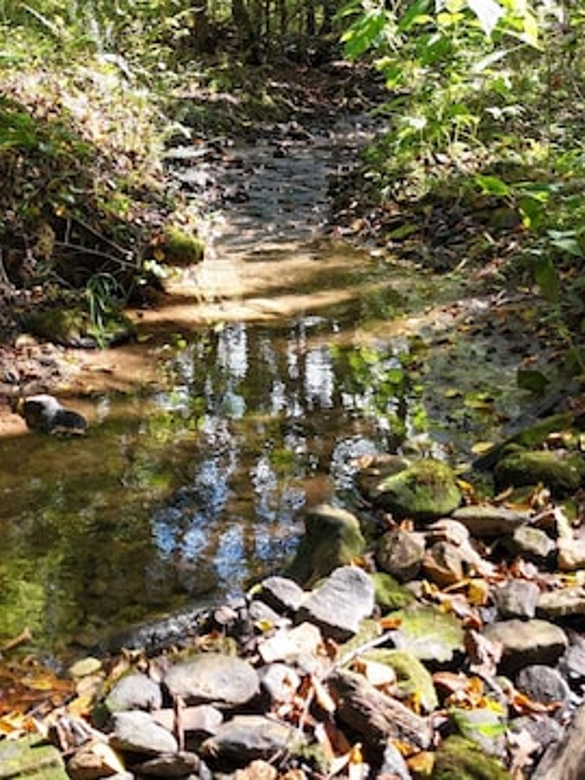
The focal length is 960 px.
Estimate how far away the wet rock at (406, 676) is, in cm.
307.8
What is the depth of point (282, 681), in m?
2.98
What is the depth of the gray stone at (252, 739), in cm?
273.4
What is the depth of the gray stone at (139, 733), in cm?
274.0
